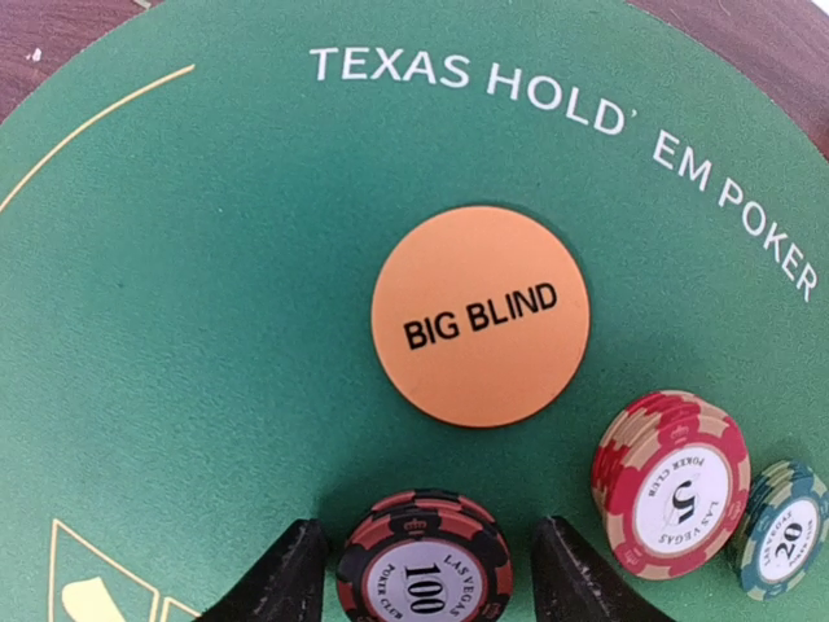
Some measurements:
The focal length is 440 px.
the dark chip @ x=424, y=560 left-right offset (m; use signs: + is left): 0.001
